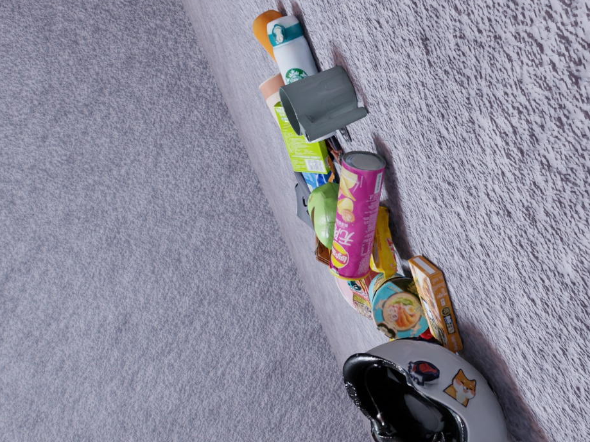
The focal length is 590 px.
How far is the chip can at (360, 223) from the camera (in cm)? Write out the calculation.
Edges: (365, 151), (347, 280)
Real size across the line of sight ≈ 21.2 cm
Size in pixels = √((365 − 347)² + (280 − 151)²) = 130 px
Depth = focal length × real size ÷ size in pixels = 590 × 21.2 ÷ 130 = 96.2 cm
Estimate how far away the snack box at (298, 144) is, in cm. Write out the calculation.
Edges: (280, 102), (304, 172)
Real size across the line of sight ≈ 15.1 cm
Size in pixels = √((304 − 280)² + (172 − 102)²) = 74 px
Depth = focal length × real size ÷ size in pixels = 590 × 15.1 ÷ 74 = 120.4 cm
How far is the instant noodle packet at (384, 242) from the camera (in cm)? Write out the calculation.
Edges: (379, 205), (388, 277)
Real size across the line of sight ≈ 12.8 cm
Size in pixels = √((388 − 379)² + (277 − 205)²) = 73 px
Depth = focal length × real size ÷ size in pixels = 590 × 12.8 ÷ 73 = 103.5 cm
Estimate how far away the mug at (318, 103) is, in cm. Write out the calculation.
Edges: (288, 120), (353, 85)
Real size across the line of sight ≈ 11.6 cm
Size in pixels = √((353 − 288)² + (120 − 85)²) = 74 px
Depth = focal length × real size ÷ size in pixels = 590 × 11.6 ÷ 74 = 92.5 cm
